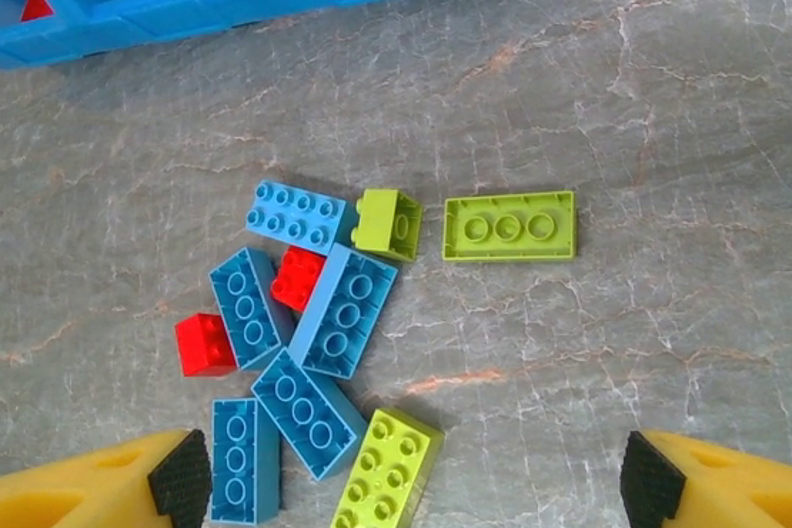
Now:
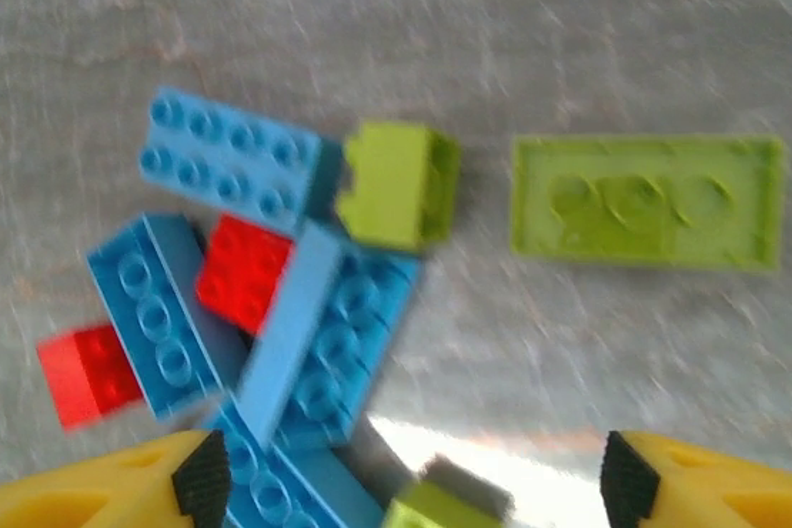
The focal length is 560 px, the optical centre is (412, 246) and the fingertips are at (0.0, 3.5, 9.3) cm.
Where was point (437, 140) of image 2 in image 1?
[405, 198]
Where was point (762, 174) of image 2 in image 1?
[568, 209]
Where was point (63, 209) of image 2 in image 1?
[194, 256]
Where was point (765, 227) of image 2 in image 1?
[570, 236]
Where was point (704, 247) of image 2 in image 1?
[543, 250]
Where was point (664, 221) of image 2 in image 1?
[523, 239]
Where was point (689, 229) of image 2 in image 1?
[536, 241]
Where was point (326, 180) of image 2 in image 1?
[346, 223]
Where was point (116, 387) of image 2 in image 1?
[218, 349]
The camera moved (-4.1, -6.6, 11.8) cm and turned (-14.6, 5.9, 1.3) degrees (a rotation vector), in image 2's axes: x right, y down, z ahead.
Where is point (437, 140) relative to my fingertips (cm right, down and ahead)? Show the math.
In image 1: (405, 198)
Lens distortion: small
With the camera's turn undone = (405, 198) rotated by (14.6, -5.9, -1.3) degrees = (342, 48)
Disparity in x = 342 - 437 = -95 px
Pixels from centre = 342 - 412 = -70 px
Depth = (focal length * move right - pixels from centre * move ahead) / disparity = (560 * (-4.1) - (-70) * 11.8) / (-95) = (-2296 - (-826)) / (-95) = -1470 / (-95) = 15.5 cm
Right of the camera = (x - centre x) * depth / focal length = (437 - 412) * 15.5 / 560 = 0.7 cm
Down from the camera = (y - centre y) * depth / focal length = (140 - 246) * 15.5 / 560 = -2.9 cm
Offset = (right, down, depth) - fingertips = (0.7, -2.9, 15.5) - (0.0, 3.5, 9.3) = (0.7, -6.4, 6.2) cm
Is that point where the fingertips would close? no
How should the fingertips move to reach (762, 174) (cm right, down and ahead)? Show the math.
In image 1: (568, 209)
Lens distortion: small
With the camera's turn undone = (568, 209) rotated by (14.6, -5.9, -1.3) degrees = (511, 59)
Disparity in x = 511 - 762 = -251 px
Pixels from centre = 511 - 412 = 99 px
Depth = (focal length * move right - pixels from centre * move ahead) / disparity = (560 * (-4.1) - 99 * 11.8) / (-251) = (-2296 - 1168.2) / (-251) = -3464.2 / (-251) = 13.8 cm
Right of the camera = (x - centre x) * depth / focal length = (762 - 412) * 13.8 / 560 = 8.6 cm
Down from the camera = (y - centre y) * depth / focal length = (174 - 246) * 13.8 / 560 = -1.8 cm
Offset = (right, down, depth) - fingertips = (8.6, -1.8, 13.8) - (0.0, 3.5, 9.3) = (8.6, -5.3, 4.5) cm
Is that point where the fingertips would close? no
